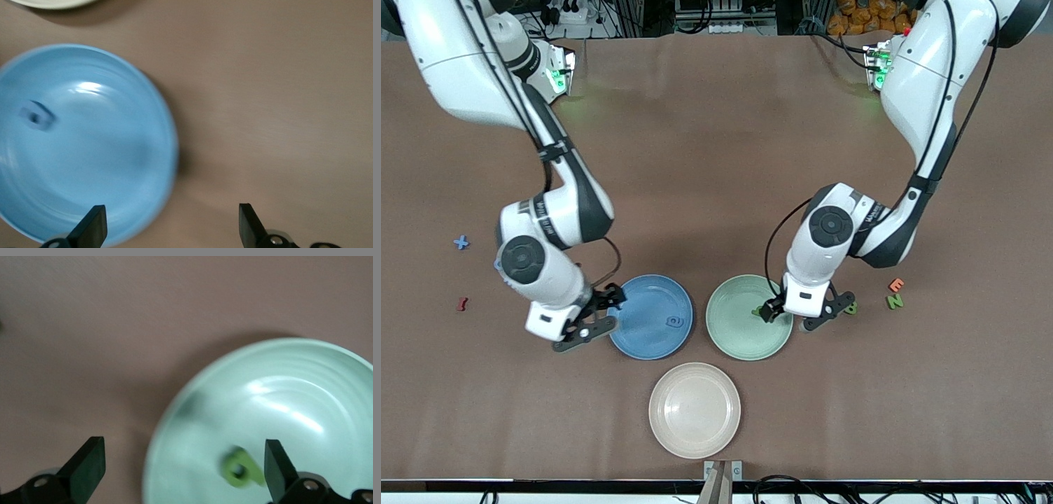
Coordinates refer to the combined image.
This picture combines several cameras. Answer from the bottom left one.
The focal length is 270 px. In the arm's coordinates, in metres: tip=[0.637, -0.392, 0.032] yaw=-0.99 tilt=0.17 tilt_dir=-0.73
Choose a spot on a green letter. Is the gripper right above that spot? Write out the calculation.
Green letter: at (242, 467)
Where the gripper would land: (182, 438)
Error right in the image ≈ 0.046 m
Error up in the image ≈ -0.029 m
Image right, in the arm's axes = (cos(yaw), sin(yaw)) = (cos(-0.99), sin(-0.99)) = (0.549, -0.836)
Image up, in the arm's axes = (-sin(yaw), cos(yaw)) = (0.836, 0.549)
Move = error right · image right + error up · image up = 0.046 · (0.549, -0.836) + (-0.029) · (0.836, 0.549) = (0.001, -0.054) m
New position = tip + move = (0.637, -0.392) + (0.001, -0.054) = (0.638, -0.446) m
Length of the move = √(0.001² + (-0.054)²) = 0.054 m
Lined up (within 0.02 m)? 0.054 ≥ 0.02, so no
